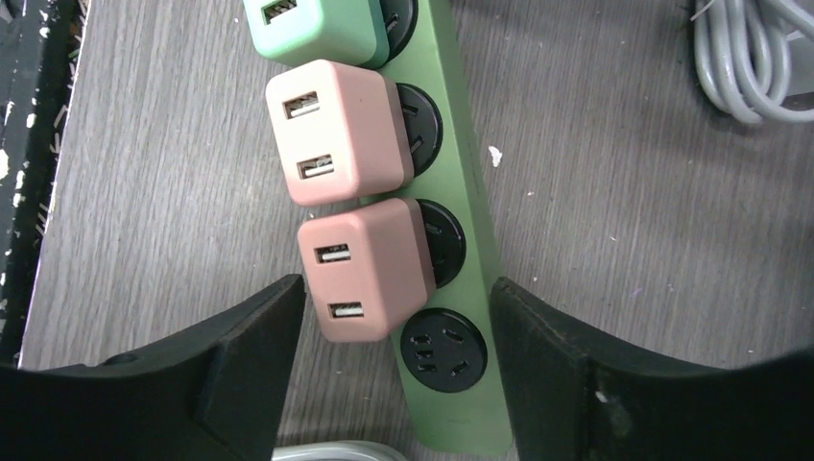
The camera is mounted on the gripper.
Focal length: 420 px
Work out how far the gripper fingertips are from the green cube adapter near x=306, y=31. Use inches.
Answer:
about 3.4 in
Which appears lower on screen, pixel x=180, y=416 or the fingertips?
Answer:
pixel x=180, y=416
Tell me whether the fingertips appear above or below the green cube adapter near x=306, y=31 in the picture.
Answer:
below
